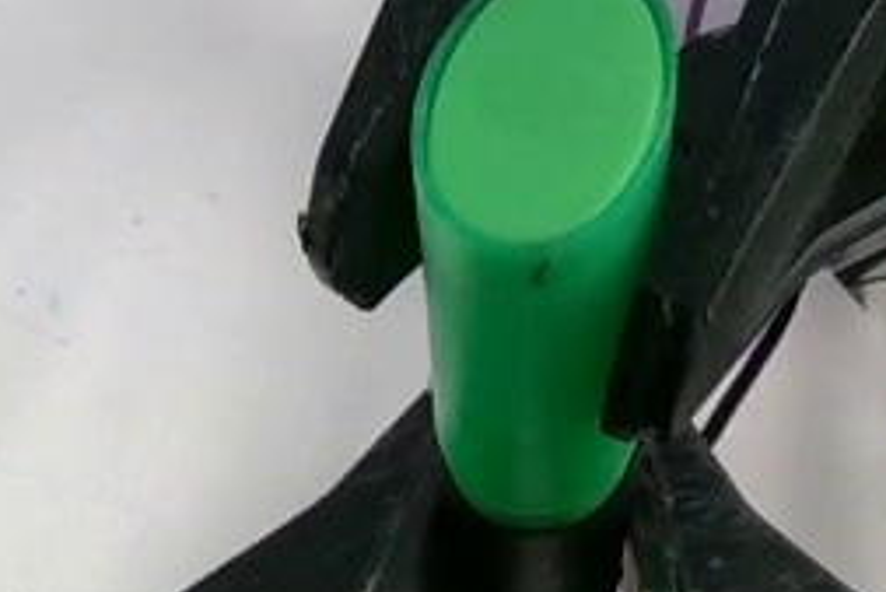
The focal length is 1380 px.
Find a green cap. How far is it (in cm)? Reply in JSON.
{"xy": [537, 250], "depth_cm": 8.3}
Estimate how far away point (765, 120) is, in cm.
9.8
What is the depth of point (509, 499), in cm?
10.5
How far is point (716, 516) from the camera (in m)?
0.10
